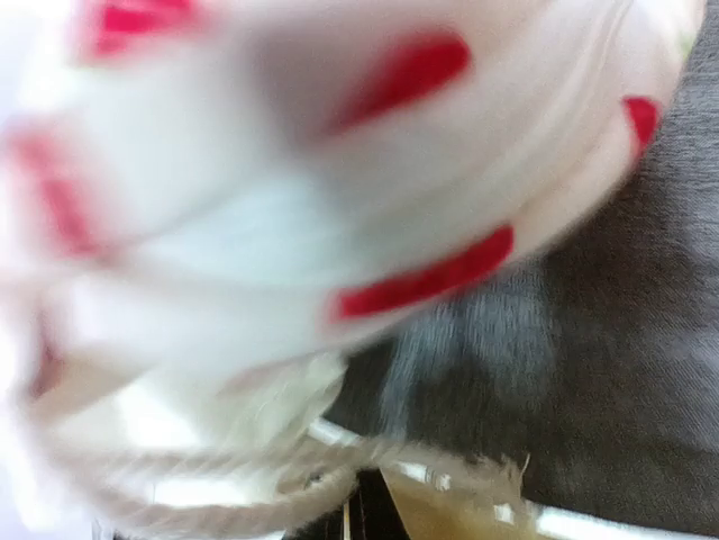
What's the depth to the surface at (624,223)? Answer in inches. 3.8 inches.
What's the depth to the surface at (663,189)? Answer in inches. 3.5 inches.
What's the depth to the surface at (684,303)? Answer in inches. 3.1 inches.
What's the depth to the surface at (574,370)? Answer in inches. 3.9 inches.
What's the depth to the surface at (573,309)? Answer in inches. 4.1 inches.
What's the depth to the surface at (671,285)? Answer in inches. 3.3 inches.
